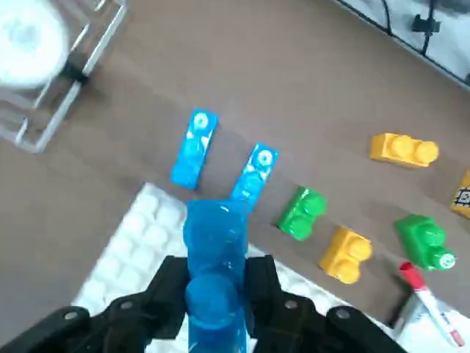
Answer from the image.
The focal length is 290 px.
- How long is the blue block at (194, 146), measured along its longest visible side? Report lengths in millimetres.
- 93 mm.
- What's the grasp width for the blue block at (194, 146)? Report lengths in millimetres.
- 30 mm.
